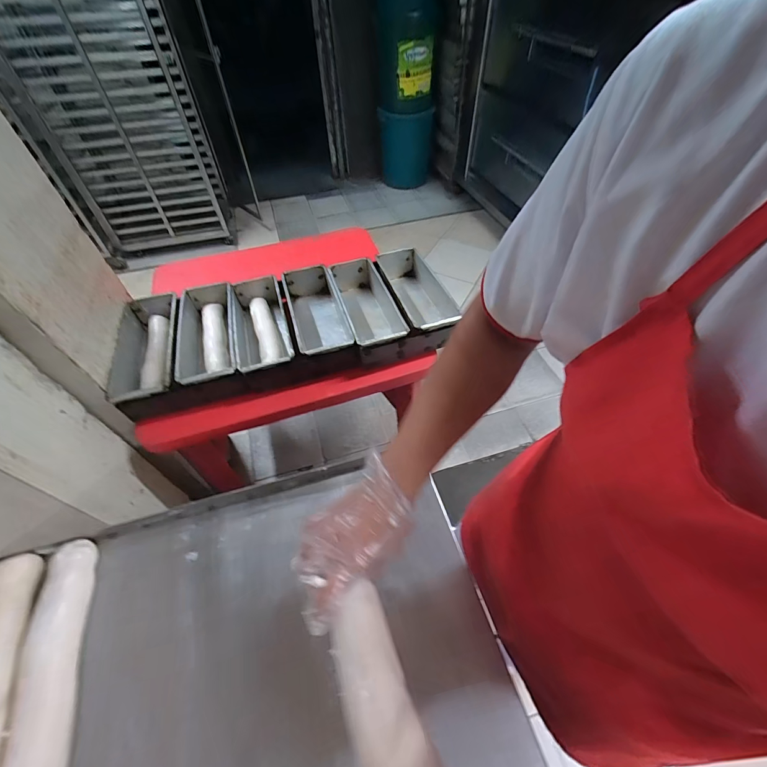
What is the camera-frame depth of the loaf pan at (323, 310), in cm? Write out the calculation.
Opposite edges: (308, 267), (328, 352)
True size across the line of sight ≈ 23.6 cm
Size in the image = √((328 − 308)² + (352 − 267)²) = 87 px
Focal length ≈ 360 px
Distance = focal length × true size / size in the image = 360 × 23.6 / 87 = 97.7 cm
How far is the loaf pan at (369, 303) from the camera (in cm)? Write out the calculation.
Opposite edges: (354, 260), (385, 343)
True size across the line of sight ≈ 24.3 cm
Size in the image = √((385 − 354)² + (343 − 260)²) = 89 px
Distance = focal length × true size / size in the image = 360 × 24.3 / 89 = 98.3 cm
